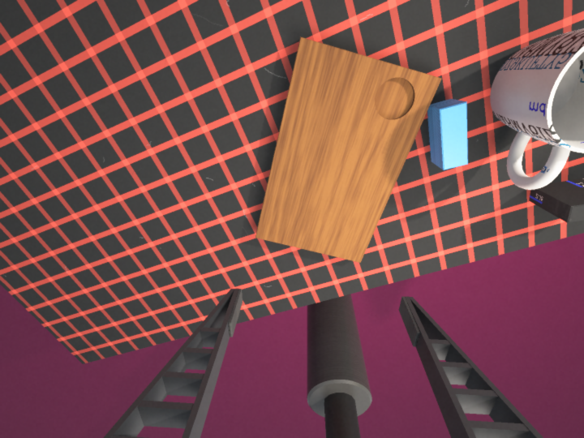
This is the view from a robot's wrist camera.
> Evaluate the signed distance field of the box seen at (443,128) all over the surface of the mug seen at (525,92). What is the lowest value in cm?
2.7
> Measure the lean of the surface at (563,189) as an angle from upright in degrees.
0
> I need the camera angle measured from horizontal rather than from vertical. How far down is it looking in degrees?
63
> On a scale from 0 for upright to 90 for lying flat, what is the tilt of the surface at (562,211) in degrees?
0
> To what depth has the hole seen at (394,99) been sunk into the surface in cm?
0.4
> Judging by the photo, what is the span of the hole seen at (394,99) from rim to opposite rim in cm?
3.2
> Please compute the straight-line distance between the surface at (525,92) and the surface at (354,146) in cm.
11.9
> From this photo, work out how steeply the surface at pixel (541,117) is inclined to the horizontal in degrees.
90
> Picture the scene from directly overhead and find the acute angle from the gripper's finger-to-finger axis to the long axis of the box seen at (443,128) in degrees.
73
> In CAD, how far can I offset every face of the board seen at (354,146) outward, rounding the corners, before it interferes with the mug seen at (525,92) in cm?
4.5
